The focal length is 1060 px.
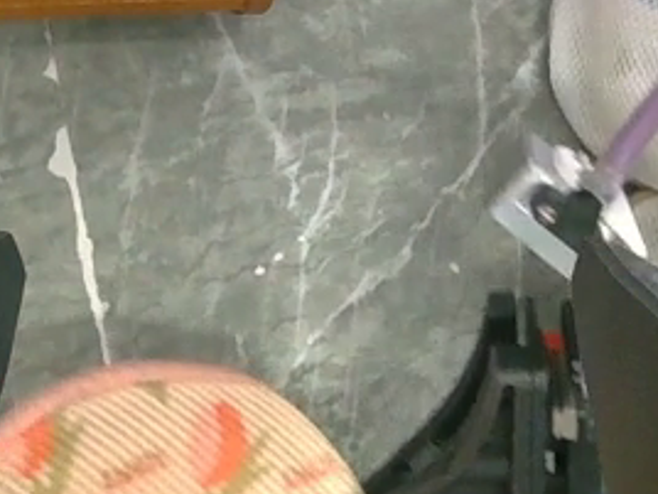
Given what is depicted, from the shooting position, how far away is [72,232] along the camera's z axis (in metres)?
0.416

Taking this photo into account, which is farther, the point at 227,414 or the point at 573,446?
the point at 227,414

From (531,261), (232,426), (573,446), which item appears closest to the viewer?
(573,446)

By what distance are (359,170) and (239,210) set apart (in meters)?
0.061

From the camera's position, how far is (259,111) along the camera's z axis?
0.459m

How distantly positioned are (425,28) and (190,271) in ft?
0.559

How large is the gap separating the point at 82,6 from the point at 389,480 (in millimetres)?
214

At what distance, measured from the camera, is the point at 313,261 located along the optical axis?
0.455 meters

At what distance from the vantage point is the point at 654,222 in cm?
48.9

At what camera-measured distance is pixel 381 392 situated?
45.6 cm

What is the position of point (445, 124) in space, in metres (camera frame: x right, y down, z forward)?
(0.055, -0.058, 0.498)

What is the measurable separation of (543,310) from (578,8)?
192mm

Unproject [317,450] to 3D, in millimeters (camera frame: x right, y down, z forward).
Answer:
(-4, 72, 390)

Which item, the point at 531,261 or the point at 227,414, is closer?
the point at 227,414

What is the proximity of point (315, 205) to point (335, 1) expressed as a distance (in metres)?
0.100

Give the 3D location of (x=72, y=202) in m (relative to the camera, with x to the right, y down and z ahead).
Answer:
(-0.101, -0.018, 0.418)

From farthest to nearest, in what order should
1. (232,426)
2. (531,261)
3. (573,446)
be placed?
(531,261) > (232,426) > (573,446)

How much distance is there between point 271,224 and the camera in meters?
0.451

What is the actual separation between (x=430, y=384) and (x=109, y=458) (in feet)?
0.524

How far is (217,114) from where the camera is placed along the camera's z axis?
45.1 centimetres

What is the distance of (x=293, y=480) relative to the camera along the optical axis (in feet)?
1.250

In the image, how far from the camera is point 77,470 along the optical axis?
0.351 meters
